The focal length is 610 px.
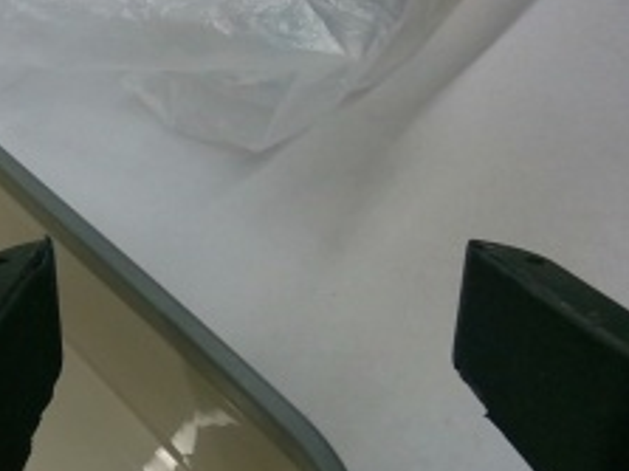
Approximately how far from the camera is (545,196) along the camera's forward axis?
261mm

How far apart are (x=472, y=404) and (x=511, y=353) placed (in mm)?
124

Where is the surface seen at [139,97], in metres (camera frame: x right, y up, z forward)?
(-0.082, 0.065, 0.279)

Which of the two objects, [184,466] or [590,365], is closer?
[590,365]

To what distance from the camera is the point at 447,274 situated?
23.6 cm

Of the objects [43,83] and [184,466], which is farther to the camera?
[43,83]

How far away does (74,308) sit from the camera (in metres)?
0.165

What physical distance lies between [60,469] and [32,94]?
0.184 meters

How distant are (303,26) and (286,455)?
0.140 m

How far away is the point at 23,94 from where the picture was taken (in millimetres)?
281

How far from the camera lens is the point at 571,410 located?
3.23 inches

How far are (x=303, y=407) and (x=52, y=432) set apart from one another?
0.082 meters

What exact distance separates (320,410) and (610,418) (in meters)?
0.134

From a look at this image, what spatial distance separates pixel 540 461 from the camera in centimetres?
8.7

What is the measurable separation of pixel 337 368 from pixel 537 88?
0.551 ft

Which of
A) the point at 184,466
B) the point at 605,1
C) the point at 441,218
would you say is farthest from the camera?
the point at 605,1

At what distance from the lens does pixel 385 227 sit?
0.811 ft

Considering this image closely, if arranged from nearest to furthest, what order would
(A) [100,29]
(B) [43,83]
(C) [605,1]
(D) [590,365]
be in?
1. (D) [590,365]
2. (A) [100,29]
3. (B) [43,83]
4. (C) [605,1]

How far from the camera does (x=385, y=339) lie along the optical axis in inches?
8.61

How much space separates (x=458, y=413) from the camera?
0.206m

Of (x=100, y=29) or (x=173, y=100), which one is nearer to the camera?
(x=100, y=29)

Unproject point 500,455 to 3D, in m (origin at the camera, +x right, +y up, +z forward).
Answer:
(0.056, -0.068, 0.199)

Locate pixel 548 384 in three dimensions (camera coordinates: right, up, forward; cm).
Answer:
(3.0, -1.9, 8.5)
